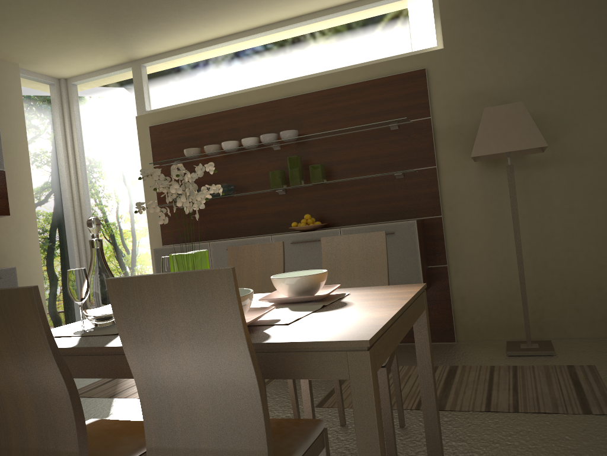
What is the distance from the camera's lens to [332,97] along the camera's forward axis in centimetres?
458

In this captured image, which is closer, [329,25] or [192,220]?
[329,25]

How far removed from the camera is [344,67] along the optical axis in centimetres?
468

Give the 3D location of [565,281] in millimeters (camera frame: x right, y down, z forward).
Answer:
(2008, 406, 4025)

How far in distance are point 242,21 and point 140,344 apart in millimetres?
4063

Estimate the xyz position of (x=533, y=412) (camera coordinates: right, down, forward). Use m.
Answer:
(1.19, 0.95, 2.72)

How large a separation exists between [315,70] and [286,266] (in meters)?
1.81

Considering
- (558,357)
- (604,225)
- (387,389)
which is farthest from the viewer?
(604,225)

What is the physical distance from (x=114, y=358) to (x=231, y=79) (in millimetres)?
3946

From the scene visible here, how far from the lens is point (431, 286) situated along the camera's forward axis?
14.3ft

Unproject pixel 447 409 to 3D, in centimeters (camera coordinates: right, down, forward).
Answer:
(79, 99, 288)

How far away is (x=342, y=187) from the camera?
15.1 feet

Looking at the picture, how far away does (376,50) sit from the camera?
15.1 feet

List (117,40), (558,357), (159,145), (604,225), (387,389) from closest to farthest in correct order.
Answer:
(387,389) < (558,357) < (604,225) < (117,40) < (159,145)

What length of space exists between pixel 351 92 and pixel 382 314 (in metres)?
3.22

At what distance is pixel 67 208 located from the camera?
576 cm

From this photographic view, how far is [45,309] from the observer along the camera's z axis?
205 inches

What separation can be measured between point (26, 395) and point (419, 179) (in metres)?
3.46

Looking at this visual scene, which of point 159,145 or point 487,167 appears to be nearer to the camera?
point 487,167

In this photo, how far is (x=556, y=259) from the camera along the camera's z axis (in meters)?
4.04

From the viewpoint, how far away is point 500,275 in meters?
4.19

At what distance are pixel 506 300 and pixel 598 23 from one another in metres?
2.17

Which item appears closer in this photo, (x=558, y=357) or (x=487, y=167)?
(x=558, y=357)
